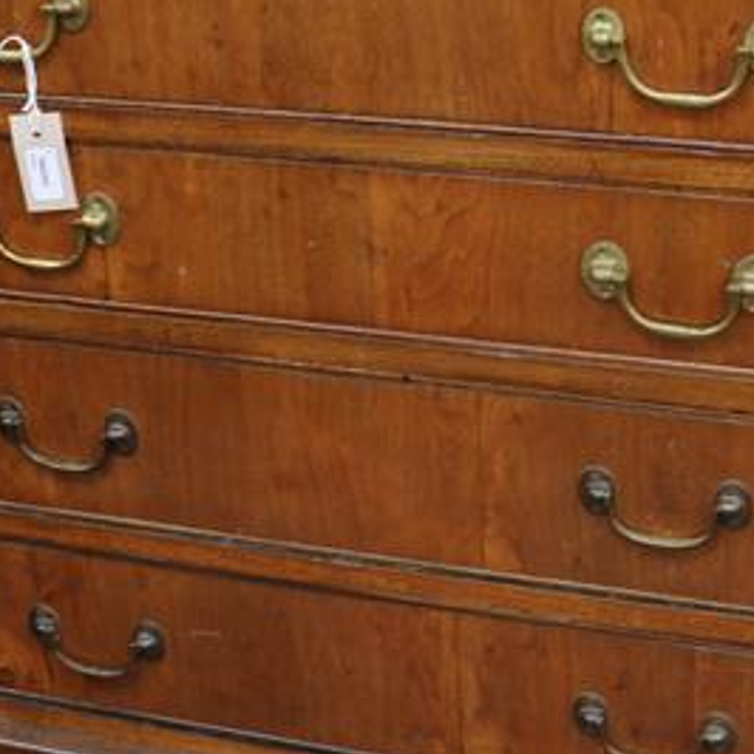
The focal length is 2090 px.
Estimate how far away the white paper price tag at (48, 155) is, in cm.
157.2
